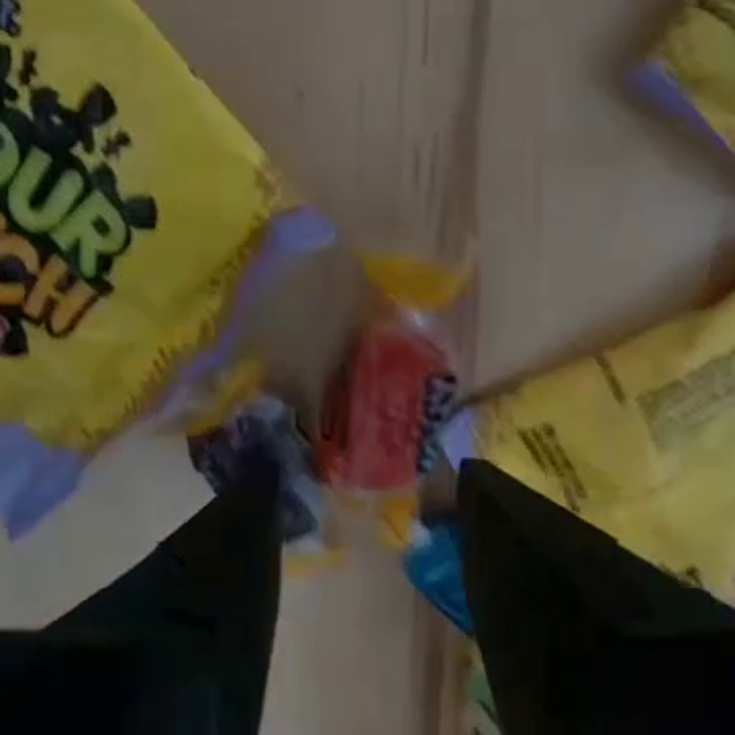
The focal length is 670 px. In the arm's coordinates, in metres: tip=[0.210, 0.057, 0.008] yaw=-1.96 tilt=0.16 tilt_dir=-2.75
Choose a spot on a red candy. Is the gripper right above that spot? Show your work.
Red candy: at (378, 401)
Going straight down, the gripper lands at: (347, 459)
Gap right in the picture ≈ 0.005 m
Gap up in the picture ≈ 0.011 m
Picture right, in the arm's axes = (cos(yaw), sin(yaw)) = (cos(-1.96), sin(-1.96)) = (-0.379, -0.925)
Picture up, in the arm's axes = (-sin(yaw), cos(yaw)) = (0.925, -0.379)
Move = gap right * picture right + gap up * picture up = 0.005 * (-0.379, -0.925) + 0.011 * (0.925, -0.379) = (0.008, -0.009) m
Goal = tip + move = (0.210, 0.057) + (0.008, -0.009) = (0.218, 0.048) m
Distance to move = sqrt(0.008^2 + (-0.009)^2) = 0.012 m
Lined up (within 0.02 m)? 0.012 < 0.02, so yes
